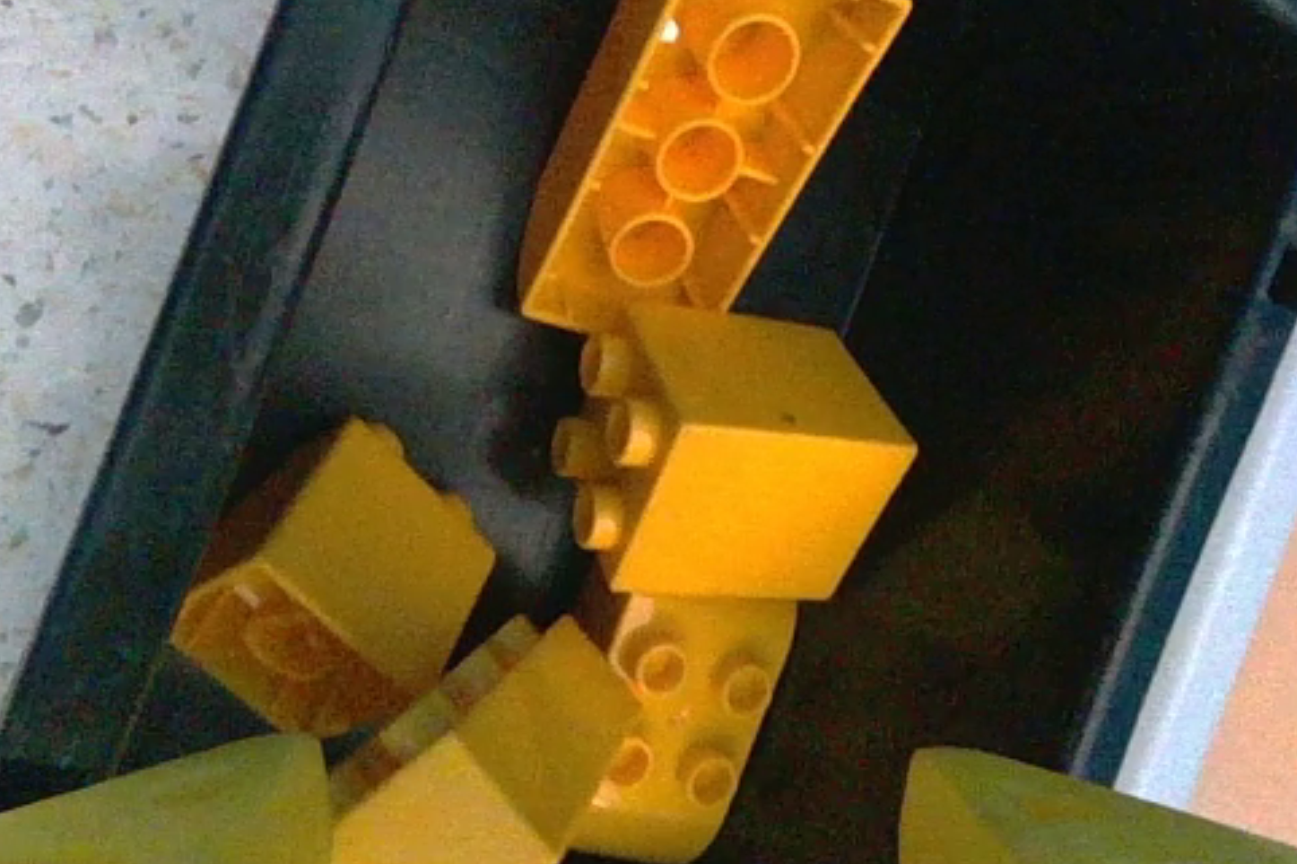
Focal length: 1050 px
The depth of the yellow brick seen at x=735, y=453 is 6 inches.
Measured across, the yellow brick seen at x=735, y=453 comes to 2 inches.
The range from the camera to the black plastic bin seen at x=1058, y=232 is 6 inches.
